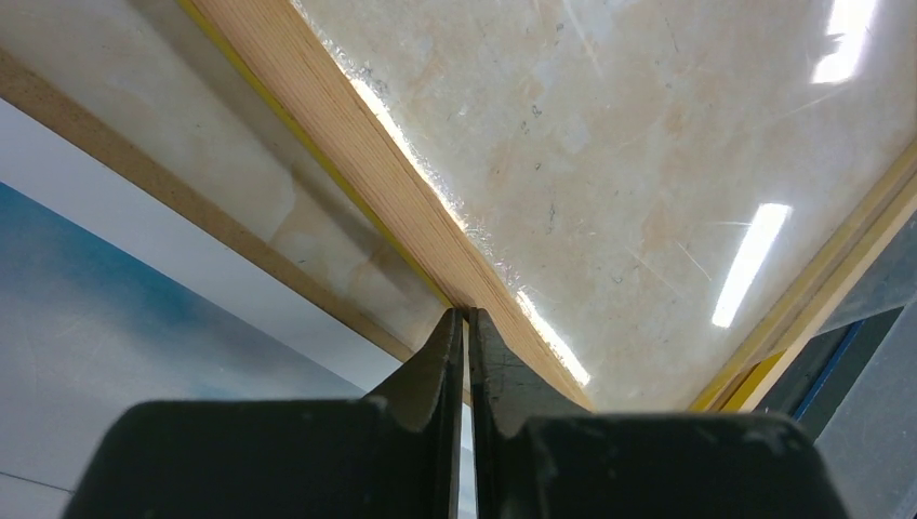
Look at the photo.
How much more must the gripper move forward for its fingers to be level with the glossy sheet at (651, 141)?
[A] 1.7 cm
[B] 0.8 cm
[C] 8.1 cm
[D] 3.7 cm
C

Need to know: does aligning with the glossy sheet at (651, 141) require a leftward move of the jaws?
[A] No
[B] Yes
A

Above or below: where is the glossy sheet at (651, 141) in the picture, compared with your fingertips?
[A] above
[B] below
A

